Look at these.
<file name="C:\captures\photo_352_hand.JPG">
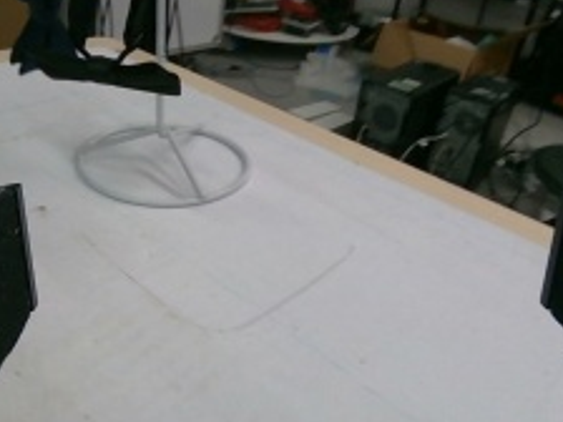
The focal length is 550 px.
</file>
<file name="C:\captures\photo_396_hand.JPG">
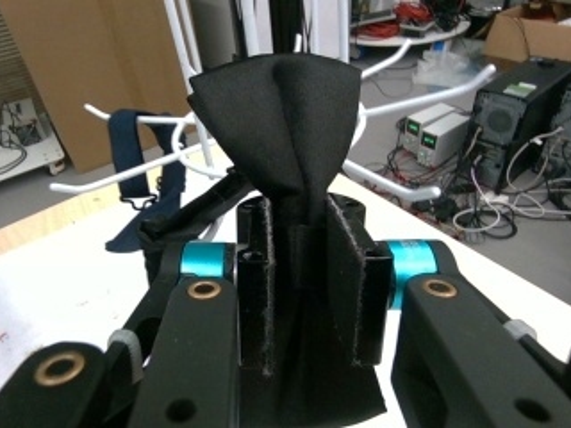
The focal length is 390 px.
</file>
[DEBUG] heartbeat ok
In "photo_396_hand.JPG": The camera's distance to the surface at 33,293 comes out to 15 inches.
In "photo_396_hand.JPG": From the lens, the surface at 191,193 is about 20 inches away.
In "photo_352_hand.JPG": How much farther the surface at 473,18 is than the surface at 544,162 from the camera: 74 inches.
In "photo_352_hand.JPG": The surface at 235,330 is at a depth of 11 inches.
